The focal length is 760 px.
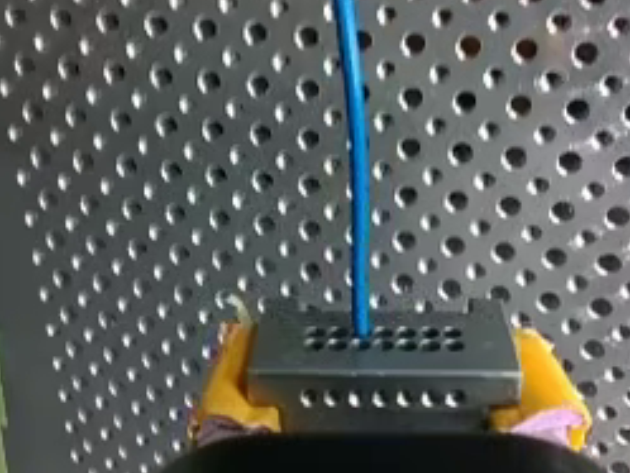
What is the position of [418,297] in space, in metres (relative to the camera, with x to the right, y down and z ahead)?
(0.044, 0.026, 0.319)

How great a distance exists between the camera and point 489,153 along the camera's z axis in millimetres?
284

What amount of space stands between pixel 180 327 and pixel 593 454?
19.6 cm

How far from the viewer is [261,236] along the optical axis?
328 mm

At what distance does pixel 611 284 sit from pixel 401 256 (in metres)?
0.08

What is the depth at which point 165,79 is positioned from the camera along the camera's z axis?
0.31 metres

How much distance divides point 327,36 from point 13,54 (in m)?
0.13

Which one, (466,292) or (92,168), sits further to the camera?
(92,168)

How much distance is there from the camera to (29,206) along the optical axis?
13.94 inches

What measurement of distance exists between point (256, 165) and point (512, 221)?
0.10m

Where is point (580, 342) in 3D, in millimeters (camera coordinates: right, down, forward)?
(110, 44, 307)

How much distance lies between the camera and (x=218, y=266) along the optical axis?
1.120 feet

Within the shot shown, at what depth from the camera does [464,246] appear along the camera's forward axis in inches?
12.08

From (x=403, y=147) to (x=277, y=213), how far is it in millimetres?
61

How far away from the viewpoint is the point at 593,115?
0.879 ft

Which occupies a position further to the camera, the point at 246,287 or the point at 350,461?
the point at 246,287

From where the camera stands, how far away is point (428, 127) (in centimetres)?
28.8

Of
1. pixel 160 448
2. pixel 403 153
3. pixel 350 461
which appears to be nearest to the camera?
pixel 350 461

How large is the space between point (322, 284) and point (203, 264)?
0.179ft

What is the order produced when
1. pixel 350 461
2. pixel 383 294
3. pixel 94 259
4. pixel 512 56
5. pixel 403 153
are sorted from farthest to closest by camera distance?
1. pixel 94 259
2. pixel 383 294
3. pixel 403 153
4. pixel 512 56
5. pixel 350 461

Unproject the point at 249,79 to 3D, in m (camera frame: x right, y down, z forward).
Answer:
(-0.025, -0.061, 0.299)

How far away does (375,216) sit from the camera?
12.16 inches

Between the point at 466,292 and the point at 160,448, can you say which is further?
the point at 160,448
